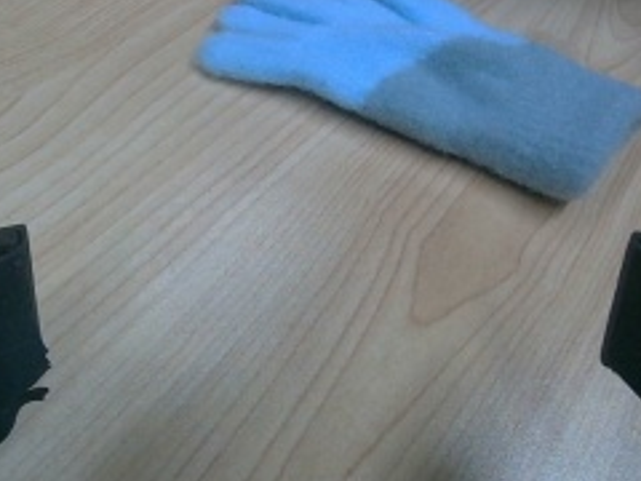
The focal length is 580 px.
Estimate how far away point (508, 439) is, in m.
0.115
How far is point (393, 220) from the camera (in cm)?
15.0
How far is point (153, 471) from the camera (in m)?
0.106
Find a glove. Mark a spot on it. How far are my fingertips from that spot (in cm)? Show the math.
Where the fingertips would meet: at (319, 263), depth: about 11.2 cm
Glove: at (377, 49), depth: about 17.5 cm
Ahead = object depth - fingertip depth = 17.5 - 11.2 = 6.3 cm
Right of the fingertips: about 2.4 cm
Down from the fingertips: about -6.1 cm
Straight-line distance = sqrt(ahead^2 + right^2 + down^2) = sqrt(6.3^2 + 2.4^2 + (-6.1)^2) = 9.1 cm
